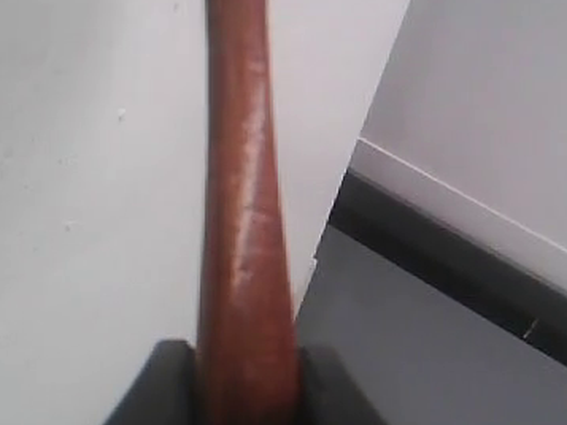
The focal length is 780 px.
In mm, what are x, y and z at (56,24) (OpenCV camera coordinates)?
(-93, -77, 318)

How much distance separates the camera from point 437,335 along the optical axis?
1131 mm

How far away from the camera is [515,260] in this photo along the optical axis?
1080 millimetres

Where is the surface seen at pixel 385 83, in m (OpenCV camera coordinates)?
(0.144, -0.184, 1.123)

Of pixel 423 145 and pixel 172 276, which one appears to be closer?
pixel 172 276

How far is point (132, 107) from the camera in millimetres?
391

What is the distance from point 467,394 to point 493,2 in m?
0.533

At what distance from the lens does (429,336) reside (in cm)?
113.7

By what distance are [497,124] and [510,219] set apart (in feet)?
0.428

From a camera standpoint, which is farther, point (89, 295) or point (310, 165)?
point (310, 165)

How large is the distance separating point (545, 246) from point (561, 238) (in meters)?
0.022

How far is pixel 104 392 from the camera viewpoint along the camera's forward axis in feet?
1.729

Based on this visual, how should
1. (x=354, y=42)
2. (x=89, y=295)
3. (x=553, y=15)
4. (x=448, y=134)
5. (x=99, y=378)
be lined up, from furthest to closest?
(x=448, y=134)
(x=553, y=15)
(x=354, y=42)
(x=99, y=378)
(x=89, y=295)

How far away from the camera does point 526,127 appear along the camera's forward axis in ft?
3.358

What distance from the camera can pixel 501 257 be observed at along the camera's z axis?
1.086 m

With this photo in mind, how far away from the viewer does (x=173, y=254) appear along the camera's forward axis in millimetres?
513

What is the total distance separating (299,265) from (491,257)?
431mm

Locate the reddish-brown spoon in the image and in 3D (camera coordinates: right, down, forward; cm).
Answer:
[239, 179], at (-0.6, -0.4, 10.4)
